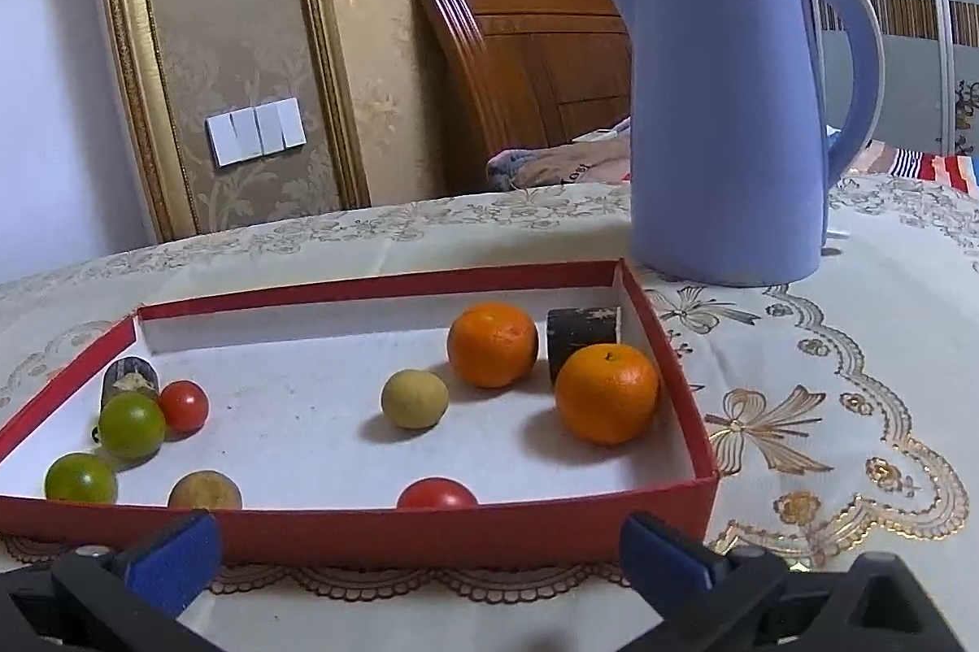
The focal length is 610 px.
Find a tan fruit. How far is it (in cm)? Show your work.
Location: (416, 397)
Endpoints: (380, 399), (448, 399)
Size in pixels = 448 - 380 = 68 px
Real size ≈ 2.9 cm
Distance = focal length × real size / size in pixels = 610 × 2.9 / 68 = 26.0 cm
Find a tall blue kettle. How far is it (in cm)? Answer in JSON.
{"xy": [737, 165], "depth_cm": 32.6}
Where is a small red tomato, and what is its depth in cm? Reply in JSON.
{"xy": [185, 407], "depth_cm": 28.6}
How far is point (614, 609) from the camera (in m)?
0.167
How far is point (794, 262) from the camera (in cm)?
34.2
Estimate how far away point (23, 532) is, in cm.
22.4
